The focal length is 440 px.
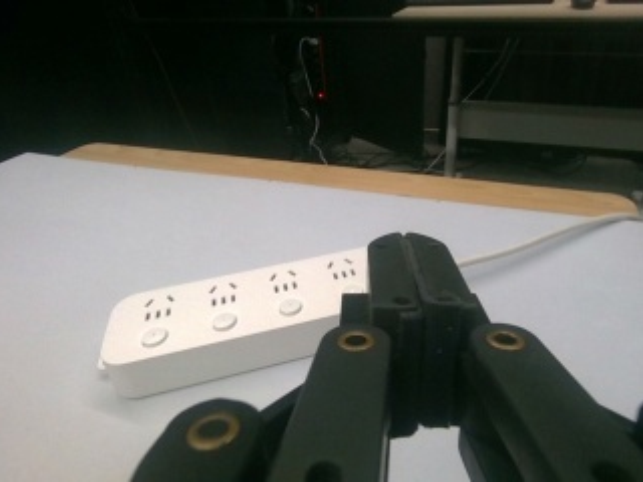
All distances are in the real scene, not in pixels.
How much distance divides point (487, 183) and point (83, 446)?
0.466m

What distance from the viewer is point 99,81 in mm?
1484

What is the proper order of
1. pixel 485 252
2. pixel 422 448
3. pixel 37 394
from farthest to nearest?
1. pixel 485 252
2. pixel 37 394
3. pixel 422 448

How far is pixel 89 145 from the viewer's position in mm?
729

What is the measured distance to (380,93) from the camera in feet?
6.791

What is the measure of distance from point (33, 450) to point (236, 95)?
156.7cm

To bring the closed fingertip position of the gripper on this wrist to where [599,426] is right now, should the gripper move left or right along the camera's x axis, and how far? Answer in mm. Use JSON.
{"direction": "right", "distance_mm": 17}

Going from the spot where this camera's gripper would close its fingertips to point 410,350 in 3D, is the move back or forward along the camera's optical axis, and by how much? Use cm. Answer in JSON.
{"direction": "back", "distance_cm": 3.6}

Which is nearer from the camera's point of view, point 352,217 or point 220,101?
point 352,217

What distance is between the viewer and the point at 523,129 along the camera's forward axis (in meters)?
1.660

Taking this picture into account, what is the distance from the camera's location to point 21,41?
48.53 inches

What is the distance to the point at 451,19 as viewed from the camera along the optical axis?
1.035m

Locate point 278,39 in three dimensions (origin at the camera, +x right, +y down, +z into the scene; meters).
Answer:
(-0.163, -0.779, 1.695)

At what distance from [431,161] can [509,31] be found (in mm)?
1054

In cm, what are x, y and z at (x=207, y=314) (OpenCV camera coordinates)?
(-7.3, 4.8, 29.1)

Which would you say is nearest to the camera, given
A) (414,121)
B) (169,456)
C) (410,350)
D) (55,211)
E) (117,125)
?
(169,456)

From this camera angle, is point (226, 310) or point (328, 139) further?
point (328, 139)

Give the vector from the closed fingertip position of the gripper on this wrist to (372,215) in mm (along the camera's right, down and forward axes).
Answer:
(36, -34, 333)

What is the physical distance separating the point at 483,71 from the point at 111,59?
1463mm

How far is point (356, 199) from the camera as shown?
0.473m

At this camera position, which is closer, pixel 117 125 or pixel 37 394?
pixel 37 394

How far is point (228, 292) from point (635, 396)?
0.867ft

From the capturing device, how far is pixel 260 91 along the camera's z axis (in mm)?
1681

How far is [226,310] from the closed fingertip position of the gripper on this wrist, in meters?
0.201

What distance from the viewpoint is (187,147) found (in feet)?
5.576

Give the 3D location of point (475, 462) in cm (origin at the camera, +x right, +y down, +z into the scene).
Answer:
(2.5, 3.7, 7.0)

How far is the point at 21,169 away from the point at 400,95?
5.606 ft
